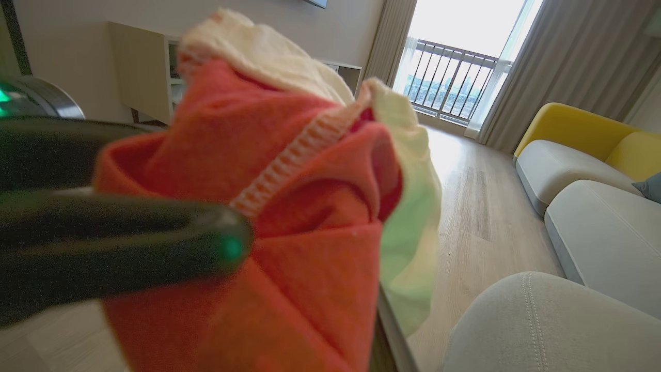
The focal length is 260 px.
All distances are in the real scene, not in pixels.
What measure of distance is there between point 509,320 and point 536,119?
8.824 feet

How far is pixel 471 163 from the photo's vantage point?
2251 millimetres

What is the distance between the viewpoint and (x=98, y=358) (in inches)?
18.39

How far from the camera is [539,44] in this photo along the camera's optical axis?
2713 millimetres

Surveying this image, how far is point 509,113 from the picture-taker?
3.008 meters

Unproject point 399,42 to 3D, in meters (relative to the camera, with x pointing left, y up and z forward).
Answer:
(-0.858, 1.774, 3.143)

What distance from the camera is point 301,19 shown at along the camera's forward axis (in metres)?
2.025

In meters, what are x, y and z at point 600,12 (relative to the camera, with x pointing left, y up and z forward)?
(-2.744, 1.765, 2.427)

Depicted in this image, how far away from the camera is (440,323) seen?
0.715 m

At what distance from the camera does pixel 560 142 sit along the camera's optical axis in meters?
2.194

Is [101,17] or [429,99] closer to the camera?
[101,17]

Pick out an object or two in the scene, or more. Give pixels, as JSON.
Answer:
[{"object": "garment", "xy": [289, 206]}]

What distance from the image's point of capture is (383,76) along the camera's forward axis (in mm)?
3328

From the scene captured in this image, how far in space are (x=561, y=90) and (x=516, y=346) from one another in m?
3.569

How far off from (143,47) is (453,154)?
2.323 m

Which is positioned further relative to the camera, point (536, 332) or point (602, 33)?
point (602, 33)

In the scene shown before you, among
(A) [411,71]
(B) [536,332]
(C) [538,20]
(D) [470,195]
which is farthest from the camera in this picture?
(A) [411,71]

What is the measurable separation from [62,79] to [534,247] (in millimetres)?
2210
